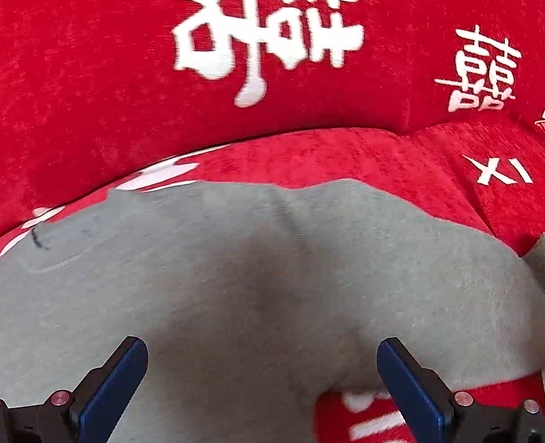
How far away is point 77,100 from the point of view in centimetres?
20.3

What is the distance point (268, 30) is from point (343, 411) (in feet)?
0.96

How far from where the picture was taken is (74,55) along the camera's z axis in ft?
0.58

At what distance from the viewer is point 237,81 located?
239 mm

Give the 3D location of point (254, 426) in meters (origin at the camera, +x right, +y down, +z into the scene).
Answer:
(-0.008, 0.099, 0.108)

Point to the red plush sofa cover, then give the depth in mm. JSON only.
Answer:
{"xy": [78, 101], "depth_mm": 204}

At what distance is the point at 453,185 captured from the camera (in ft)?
0.87

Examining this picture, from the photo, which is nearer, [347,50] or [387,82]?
[347,50]

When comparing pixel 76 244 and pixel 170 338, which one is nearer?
pixel 170 338

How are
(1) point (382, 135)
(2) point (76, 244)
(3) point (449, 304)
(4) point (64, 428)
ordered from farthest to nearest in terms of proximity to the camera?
1. (1) point (382, 135)
2. (2) point (76, 244)
3. (3) point (449, 304)
4. (4) point (64, 428)

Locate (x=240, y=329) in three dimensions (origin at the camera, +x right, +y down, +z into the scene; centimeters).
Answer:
(-1.8, 6.0, 14.6)

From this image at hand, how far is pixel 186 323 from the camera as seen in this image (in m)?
0.15

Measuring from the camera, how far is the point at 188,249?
0.19 m

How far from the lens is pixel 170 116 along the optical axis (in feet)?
0.82

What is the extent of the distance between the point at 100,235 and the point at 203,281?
0.12 meters

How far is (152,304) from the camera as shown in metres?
0.16

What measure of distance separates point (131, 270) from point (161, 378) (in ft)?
0.29

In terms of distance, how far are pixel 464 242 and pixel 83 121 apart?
358mm
